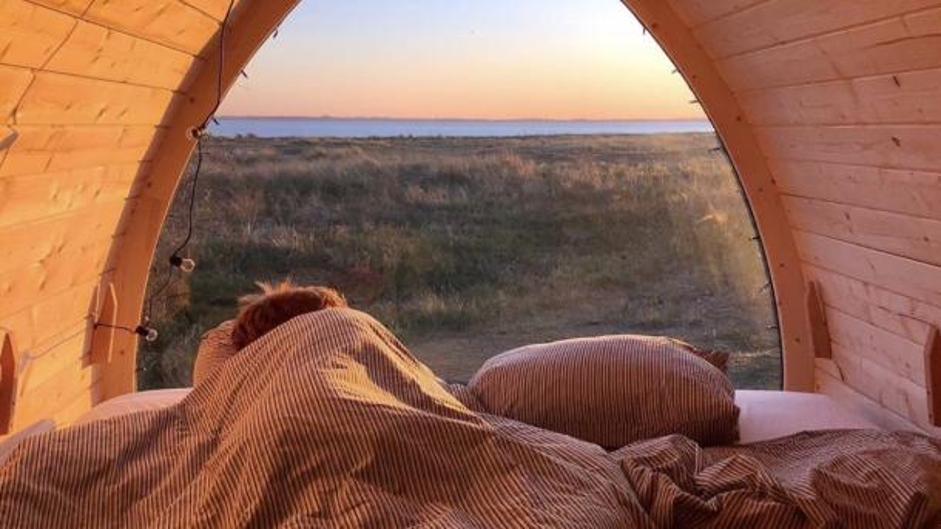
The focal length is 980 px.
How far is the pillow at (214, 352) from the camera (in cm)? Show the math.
Endpoints: (233, 319), (192, 386)
True size ≈ 17.6 cm
Size in the image = √((233 - 192)² + (386 - 319)²) = 79 px
Depth = focal length × true size / size in the image = 980 × 17.6 / 79 = 218.3 cm
